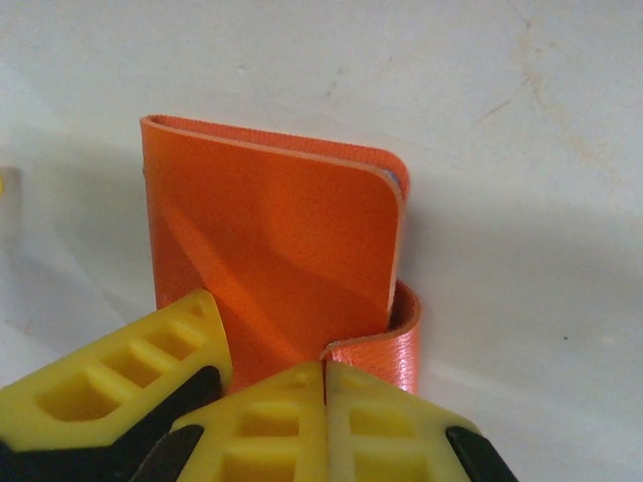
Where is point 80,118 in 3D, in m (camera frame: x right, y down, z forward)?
(-0.075, -0.038, 0.123)

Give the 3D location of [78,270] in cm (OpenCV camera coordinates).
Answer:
(-9.3, 1.1, 15.1)

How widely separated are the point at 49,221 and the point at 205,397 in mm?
112

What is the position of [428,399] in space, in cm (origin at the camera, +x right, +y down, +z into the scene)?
(3.0, 4.3, 10.7)

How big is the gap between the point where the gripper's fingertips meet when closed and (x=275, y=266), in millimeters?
30

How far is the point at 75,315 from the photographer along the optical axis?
163 millimetres

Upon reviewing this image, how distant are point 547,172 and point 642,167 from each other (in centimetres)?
1.5

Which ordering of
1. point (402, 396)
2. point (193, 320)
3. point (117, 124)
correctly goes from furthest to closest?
point (117, 124) → point (193, 320) → point (402, 396)

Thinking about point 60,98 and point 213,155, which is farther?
point 60,98

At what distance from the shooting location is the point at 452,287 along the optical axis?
0.306 ft

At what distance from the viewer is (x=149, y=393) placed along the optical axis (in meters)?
0.07

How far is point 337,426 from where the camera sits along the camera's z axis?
0.211ft

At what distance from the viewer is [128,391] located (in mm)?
70

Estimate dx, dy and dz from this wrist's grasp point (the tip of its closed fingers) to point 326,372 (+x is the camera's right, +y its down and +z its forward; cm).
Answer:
(0.0, -0.6, -0.9)

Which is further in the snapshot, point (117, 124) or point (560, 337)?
point (117, 124)

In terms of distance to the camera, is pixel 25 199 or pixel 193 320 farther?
pixel 25 199

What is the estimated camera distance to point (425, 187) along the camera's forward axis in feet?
0.29

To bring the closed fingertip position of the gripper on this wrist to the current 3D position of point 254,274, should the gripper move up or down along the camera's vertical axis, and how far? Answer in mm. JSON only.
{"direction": "up", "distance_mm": 25}

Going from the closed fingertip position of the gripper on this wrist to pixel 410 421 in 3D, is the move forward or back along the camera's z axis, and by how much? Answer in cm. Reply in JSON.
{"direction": "back", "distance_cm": 2.6}

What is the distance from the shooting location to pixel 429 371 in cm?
10.4

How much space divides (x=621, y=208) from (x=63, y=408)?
0.11 metres

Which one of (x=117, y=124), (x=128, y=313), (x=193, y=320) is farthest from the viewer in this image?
(x=128, y=313)

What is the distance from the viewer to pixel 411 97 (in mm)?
83

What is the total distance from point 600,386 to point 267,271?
8.0 centimetres

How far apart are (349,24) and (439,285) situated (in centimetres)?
6.2

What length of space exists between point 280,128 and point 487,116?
0.05 metres

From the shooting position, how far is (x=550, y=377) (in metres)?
0.09
